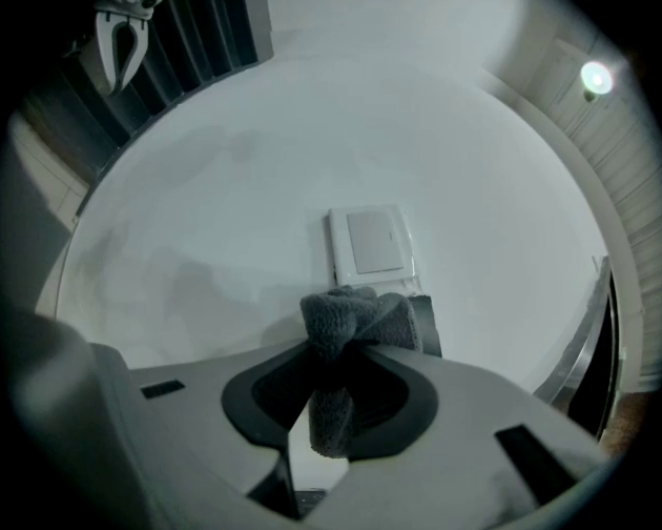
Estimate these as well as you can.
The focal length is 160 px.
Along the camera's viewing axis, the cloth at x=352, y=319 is 3.6 in out.
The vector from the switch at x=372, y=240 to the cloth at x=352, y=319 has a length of 3.1 in.
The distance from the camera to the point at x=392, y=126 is 8.8 in.
